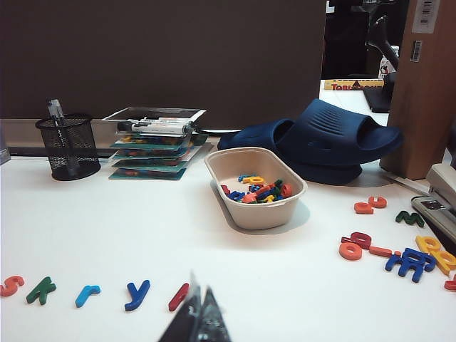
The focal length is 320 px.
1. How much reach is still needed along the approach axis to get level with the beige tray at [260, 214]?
around 24.2 cm
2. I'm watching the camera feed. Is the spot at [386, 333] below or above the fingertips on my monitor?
below
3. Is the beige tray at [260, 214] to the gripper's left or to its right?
right
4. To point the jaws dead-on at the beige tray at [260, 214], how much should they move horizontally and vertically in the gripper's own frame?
right: 3.8 cm, down: 16.7 cm
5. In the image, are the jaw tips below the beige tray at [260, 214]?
yes
